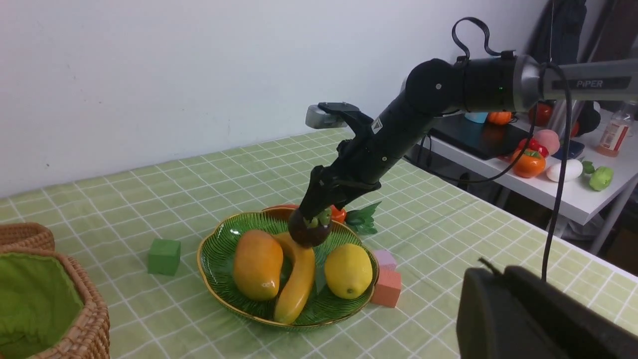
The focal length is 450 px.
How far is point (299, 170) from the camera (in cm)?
93.6
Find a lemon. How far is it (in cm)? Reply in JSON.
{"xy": [349, 266], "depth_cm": 59.0}
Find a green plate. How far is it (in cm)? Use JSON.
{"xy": [329, 309], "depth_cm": 58.8}
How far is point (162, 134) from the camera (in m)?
0.826
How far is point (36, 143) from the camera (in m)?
0.683
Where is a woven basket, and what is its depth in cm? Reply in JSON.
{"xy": [38, 238], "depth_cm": 50.2}
